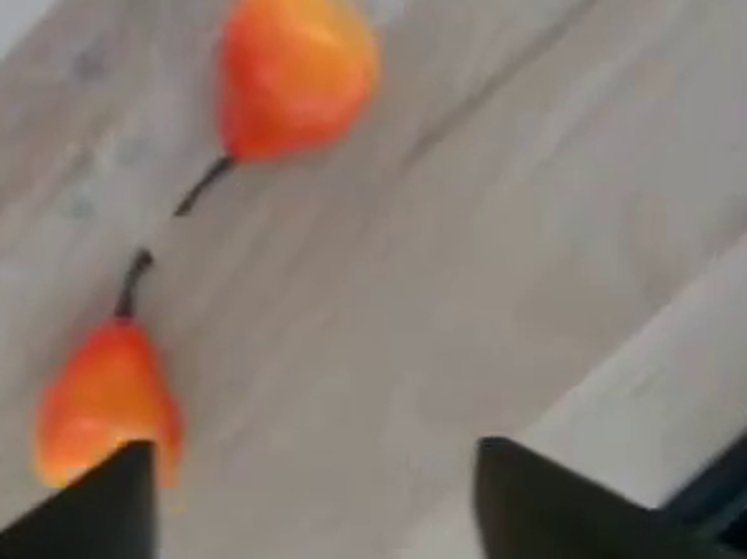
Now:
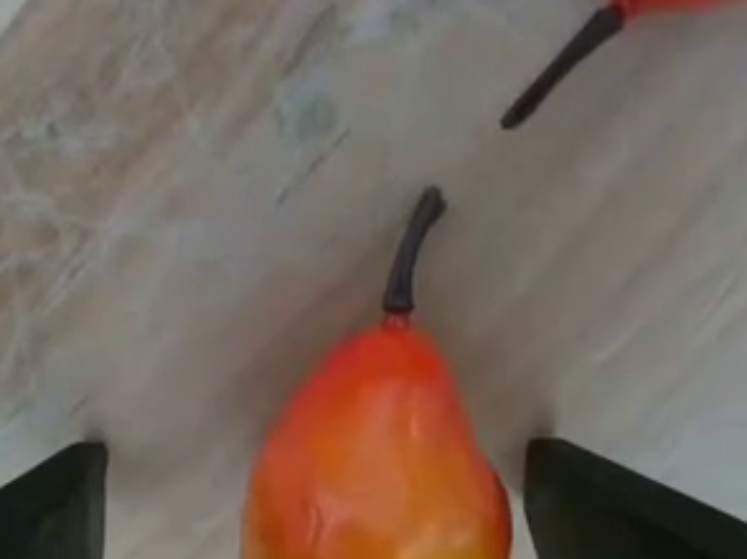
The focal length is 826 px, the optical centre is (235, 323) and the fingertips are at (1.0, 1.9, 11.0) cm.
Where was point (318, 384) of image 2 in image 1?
[77, 351]
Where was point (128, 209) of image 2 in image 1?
out of view
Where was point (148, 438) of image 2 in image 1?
out of view
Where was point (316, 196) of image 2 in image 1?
[82, 251]
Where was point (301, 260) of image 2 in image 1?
[73, 287]
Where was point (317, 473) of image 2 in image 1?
[77, 406]
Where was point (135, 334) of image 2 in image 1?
out of view
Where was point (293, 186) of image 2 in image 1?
[69, 245]
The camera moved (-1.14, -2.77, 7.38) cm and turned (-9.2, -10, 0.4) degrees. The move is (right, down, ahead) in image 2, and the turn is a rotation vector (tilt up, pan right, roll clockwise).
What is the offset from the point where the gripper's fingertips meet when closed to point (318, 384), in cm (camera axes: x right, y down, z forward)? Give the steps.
In image 1: (77, 351)
Lens distortion: small
Corrected for the turn = (77, 351) rotated by (9.2, 10, -0.4) degrees = (222, 219)
Disparity in y = 219 - 384 = -165 px
Pixels from centre = 219 - 323 = -104 px
Depth = (focal length * move down - pixels from centre * move ahead) / disparity = (826 * (-2.77) - (-104) * 7.38) / (-165) = (-2288.02 - (-767.52)) / (-165) = -1520.5 / (-165) = 9.2 cm
Right of the camera = (x - centre x) * depth / focal length = (318 - 235) * 9.2 / 826 = 0.9 cm
Down from the camera = (y - centre y) * depth / focal length = (384 - 323) * 9.2 / 826 = 0.7 cm
From the fingertips = (right, down, depth) - fingertips = (0.9, 0.7, 9.2) - (1.0, 1.9, 11.0) = (-0.1, -1.2, -1.8) cm
Between the fingers? maybe
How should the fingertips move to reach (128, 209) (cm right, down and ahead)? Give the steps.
In image 1: out of view, so can't triangulate
Depth by eye ~ 9.5 cm
Right of the camera = (x - centre x) * depth / focal length = (128 - 235) * 9.5 / 826 = -1.2 cm
Down from the camera = (y - centre y) * depth / focal length = (209 - 323) * 9.5 / 826 = -1.3 cm
From the fingertips = (right, down, depth) - fingertips = (-1.2, -1.3, 9.5) - (1.0, 1.9, 11.0) = (-2.2, -3.2, -1.5) cm
Between the fingers? no
